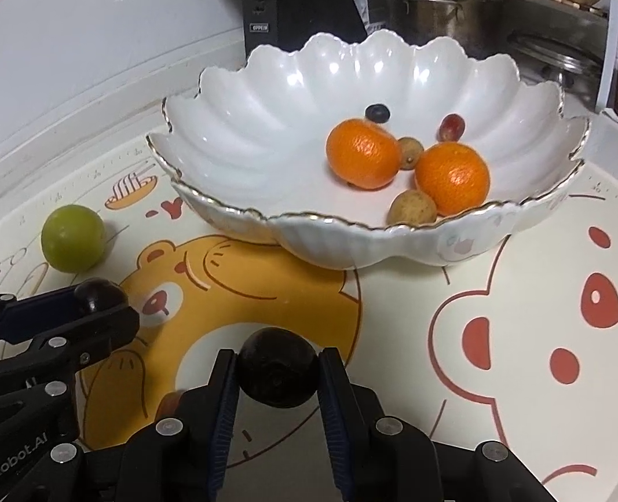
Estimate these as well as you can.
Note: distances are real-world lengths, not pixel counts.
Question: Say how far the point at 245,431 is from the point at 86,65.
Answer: 46.9 centimeters

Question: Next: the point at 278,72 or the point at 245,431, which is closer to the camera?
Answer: The point at 245,431

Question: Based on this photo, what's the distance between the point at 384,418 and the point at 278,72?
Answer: 30.9 centimeters

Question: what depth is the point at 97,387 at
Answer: 15.7 centimeters

